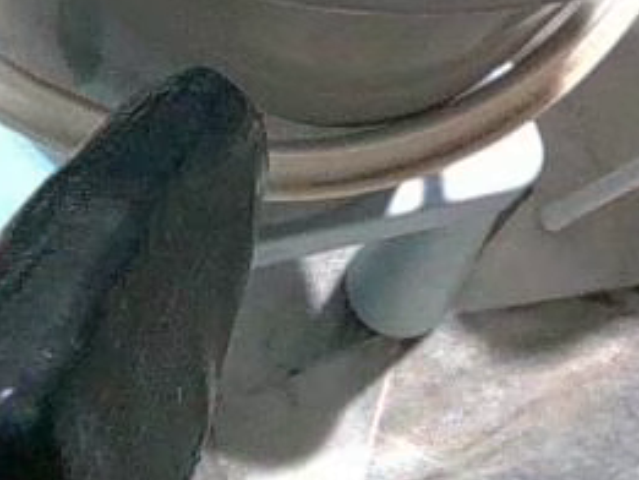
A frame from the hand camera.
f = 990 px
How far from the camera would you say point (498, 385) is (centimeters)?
Somewhere near 84.0 centimeters.
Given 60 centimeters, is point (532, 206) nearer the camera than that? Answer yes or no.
No.
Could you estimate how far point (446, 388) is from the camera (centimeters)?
It's 83.2 centimeters away.
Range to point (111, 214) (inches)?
3.0 inches.
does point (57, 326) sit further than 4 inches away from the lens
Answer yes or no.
No.
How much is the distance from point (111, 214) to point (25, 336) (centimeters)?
~1.2 centimeters
